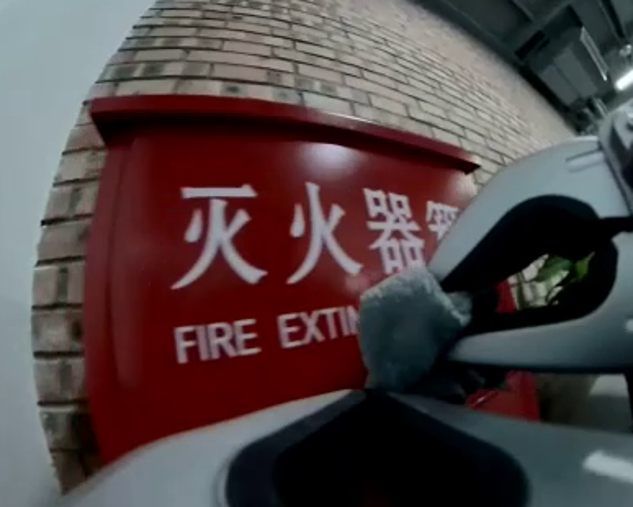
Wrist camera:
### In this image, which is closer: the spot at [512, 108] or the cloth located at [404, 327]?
The nearer one is the cloth located at [404, 327].

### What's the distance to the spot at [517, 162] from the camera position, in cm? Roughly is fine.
Estimated at 8 centimetres.

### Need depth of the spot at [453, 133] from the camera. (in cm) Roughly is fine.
The spot at [453, 133] sits about 65 centimetres away.

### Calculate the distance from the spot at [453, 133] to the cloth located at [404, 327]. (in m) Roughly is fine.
Looks like 0.79 metres.

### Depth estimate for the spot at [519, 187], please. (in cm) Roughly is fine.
About 8 centimetres from the camera.

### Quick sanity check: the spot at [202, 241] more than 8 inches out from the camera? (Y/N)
N

